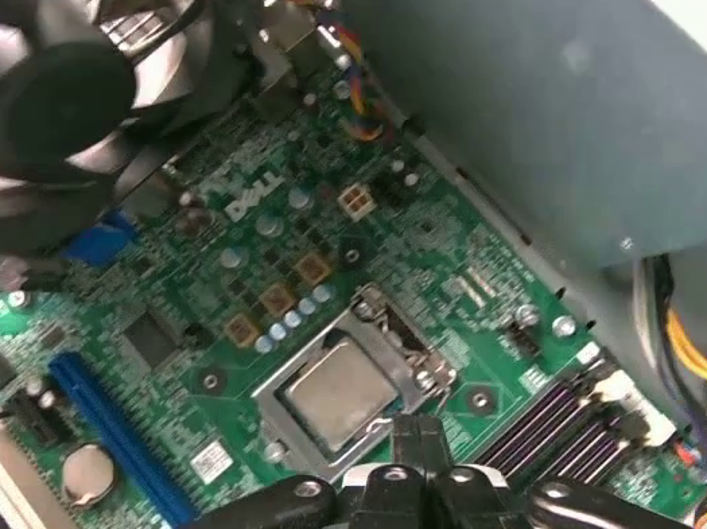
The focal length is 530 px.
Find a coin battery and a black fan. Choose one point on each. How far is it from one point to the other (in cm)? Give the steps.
Coin battery: at (84, 471), depth ~ 20.3 cm
Black fan: at (47, 80), depth ~ 11.5 cm
Gap across the image ~ 13.2 cm
Depth gap = 20.3 - 11.5 = 8.8 cm
Distance = sqrt(gap across the image**2 + depth gap**2) = sqrt(13.2**2 + 8.8**2) = 15.9 cm
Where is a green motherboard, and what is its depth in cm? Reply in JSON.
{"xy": [288, 241], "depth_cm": 21.8}
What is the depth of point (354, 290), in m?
0.21
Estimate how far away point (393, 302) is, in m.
0.21
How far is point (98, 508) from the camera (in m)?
0.21
